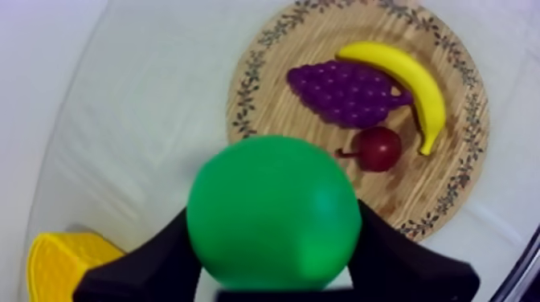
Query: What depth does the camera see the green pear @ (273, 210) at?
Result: 9.5 cm
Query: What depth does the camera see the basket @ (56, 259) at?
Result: 38.2 cm
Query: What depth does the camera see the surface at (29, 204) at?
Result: 46.9 cm
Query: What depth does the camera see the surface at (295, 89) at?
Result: 34.8 cm
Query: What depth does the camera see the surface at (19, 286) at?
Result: 51.0 cm
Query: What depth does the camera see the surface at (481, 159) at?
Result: 32.5 cm
